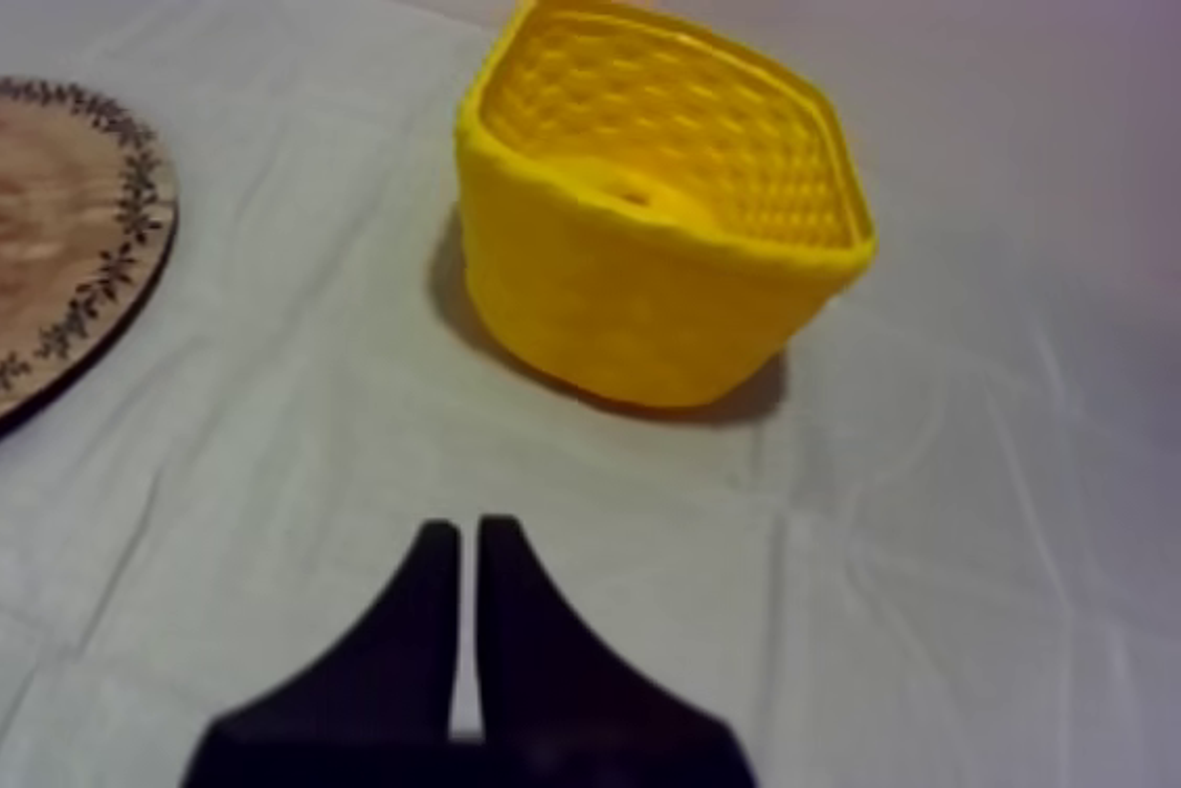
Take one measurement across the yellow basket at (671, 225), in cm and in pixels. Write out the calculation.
Actual size ≈ 15.9 cm
Edges: (456, 124), (832, 295)
Apparent size = √((832 − 456)² + (295 − 124)²) = 413 px
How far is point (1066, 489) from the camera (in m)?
0.406
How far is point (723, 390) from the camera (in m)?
0.357
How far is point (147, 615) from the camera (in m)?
0.248
